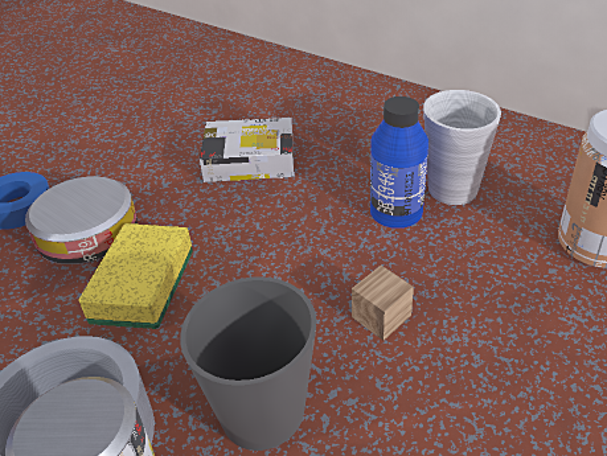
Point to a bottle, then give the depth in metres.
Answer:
[398, 165], 0.522 metres

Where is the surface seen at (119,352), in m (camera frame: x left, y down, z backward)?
(0.117, 0.079, -0.432)

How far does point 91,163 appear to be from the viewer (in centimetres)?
67.3

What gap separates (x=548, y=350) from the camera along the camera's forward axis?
0.462 meters

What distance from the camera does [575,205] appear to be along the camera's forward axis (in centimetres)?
49.6

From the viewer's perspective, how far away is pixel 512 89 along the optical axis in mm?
691

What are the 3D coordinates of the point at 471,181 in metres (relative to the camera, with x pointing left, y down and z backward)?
(-0.158, -0.043, -0.569)

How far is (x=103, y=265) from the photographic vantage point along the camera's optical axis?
0.520 metres

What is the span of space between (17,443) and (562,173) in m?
0.525

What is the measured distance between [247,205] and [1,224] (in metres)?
0.216

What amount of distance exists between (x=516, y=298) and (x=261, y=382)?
245mm

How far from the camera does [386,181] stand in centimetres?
53.8

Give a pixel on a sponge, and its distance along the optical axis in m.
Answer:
(138, 276), 0.508 m

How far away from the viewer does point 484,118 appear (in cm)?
56.7

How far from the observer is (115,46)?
873 millimetres
